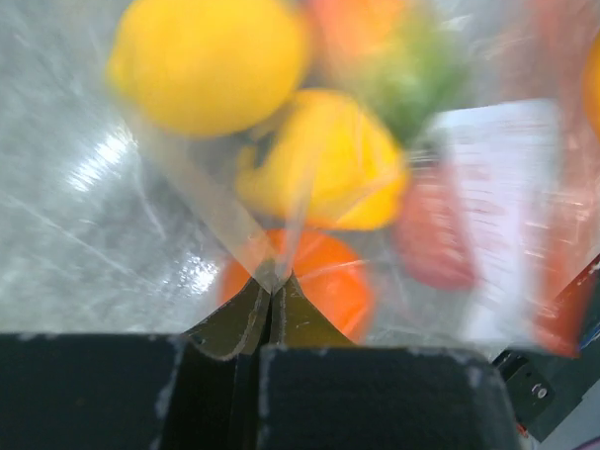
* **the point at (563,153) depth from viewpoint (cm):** 32.5
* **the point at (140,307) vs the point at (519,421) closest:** point at (140,307)
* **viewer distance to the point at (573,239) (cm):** 35.5
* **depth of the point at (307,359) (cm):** 3.2
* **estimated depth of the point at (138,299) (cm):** 25.8
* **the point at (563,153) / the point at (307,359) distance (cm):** 37.3
